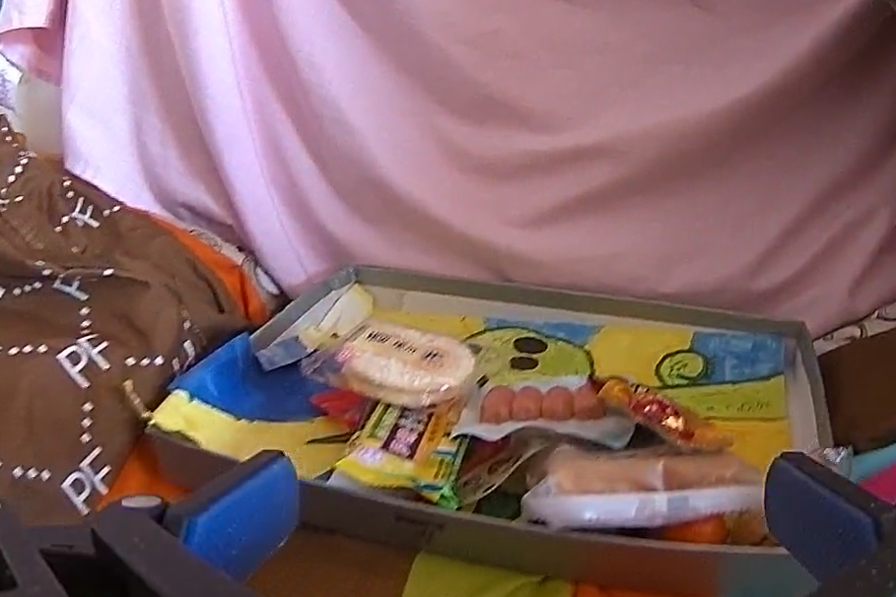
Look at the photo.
Of the grey shallow box and the meat snack pouch near 395,364, the camera is closer to the grey shallow box.
The estimated length of the meat snack pouch near 395,364 is 3.2 in.
Taking depth into account, the meat snack pouch near 395,364 and the grey shallow box near 729,572 are 7.7 in apart.
